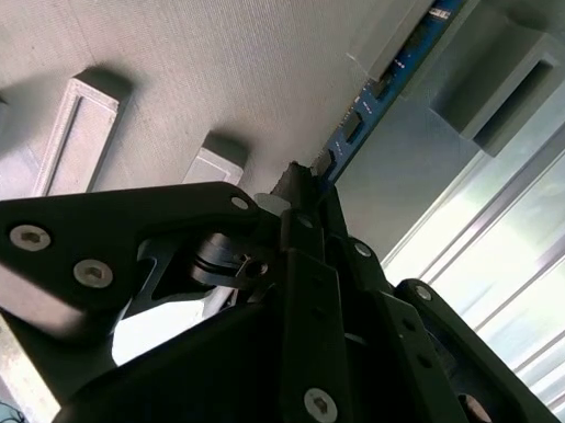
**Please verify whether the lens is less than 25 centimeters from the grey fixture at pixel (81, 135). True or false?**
true

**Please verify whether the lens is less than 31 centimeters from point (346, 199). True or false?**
true

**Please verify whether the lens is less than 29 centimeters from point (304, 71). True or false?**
true

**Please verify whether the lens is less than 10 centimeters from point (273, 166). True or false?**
false

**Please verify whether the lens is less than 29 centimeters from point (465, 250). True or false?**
true

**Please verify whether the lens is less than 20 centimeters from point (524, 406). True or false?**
true

